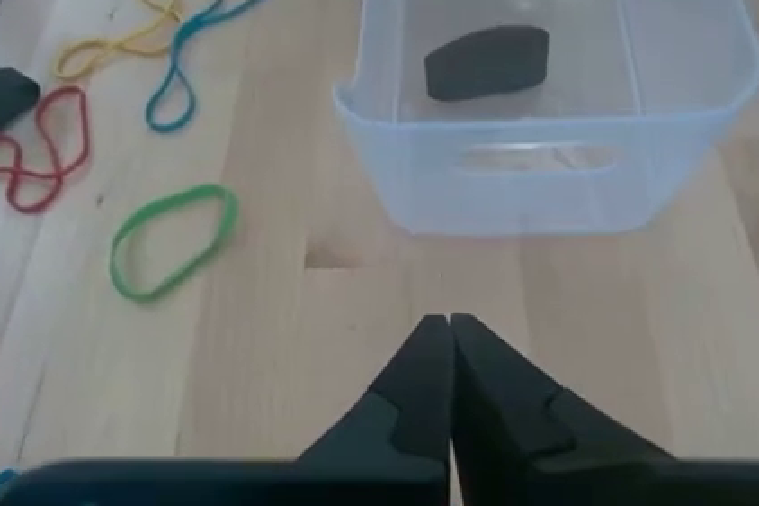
Operator: real length of the small dark block located at column 491, row 62?
Robot: 5.8 centimetres.
Operator: Work out how far the small dark block located at column 491, row 62 is from the camera's viewpoint.
Robot: 27.4 centimetres.
Operator: In this image, is the small dark block located at column 491, row 62 narrower than 1.6 centimetres?
Robot: Nope.
